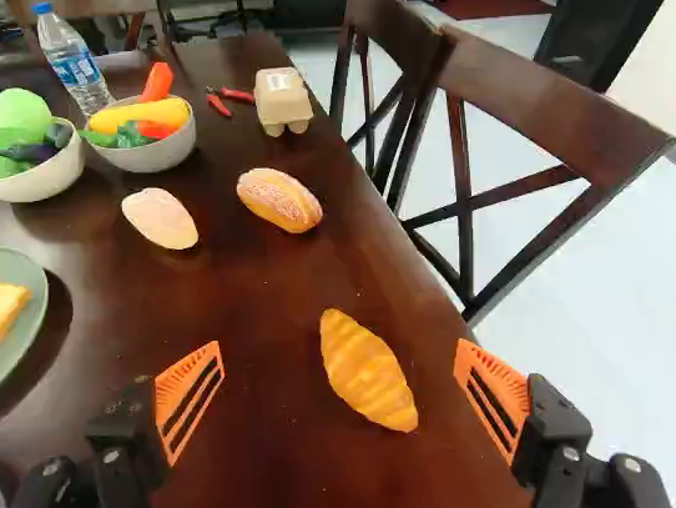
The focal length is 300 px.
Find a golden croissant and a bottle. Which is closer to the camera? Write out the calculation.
Golden croissant: pixel (367, 378), depth ≈ 27.4 cm
Bottle: pixel (65, 48), depth ≈ 42.1 cm
Comparison: 27.4 < 42.1
Closer to the camera: golden croissant
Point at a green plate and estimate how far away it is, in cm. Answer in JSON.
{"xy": [29, 276], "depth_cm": 35.3}
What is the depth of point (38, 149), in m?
0.388
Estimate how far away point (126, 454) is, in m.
0.104
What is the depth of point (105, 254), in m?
0.396
